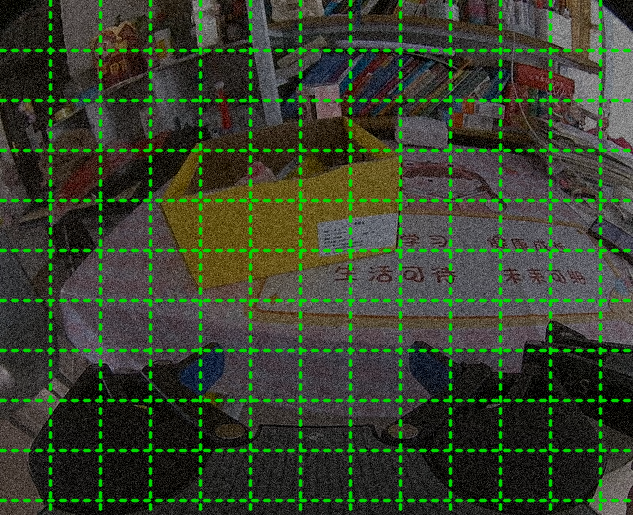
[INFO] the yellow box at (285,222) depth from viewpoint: 28 centimetres
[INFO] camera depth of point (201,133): 75 centimetres
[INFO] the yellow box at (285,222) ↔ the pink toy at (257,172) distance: 8 centimetres
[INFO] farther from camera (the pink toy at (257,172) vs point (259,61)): point (259,61)
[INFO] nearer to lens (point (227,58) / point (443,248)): point (443,248)
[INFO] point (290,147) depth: 43 centimetres
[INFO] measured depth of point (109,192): 57 centimetres
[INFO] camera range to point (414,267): 31 centimetres
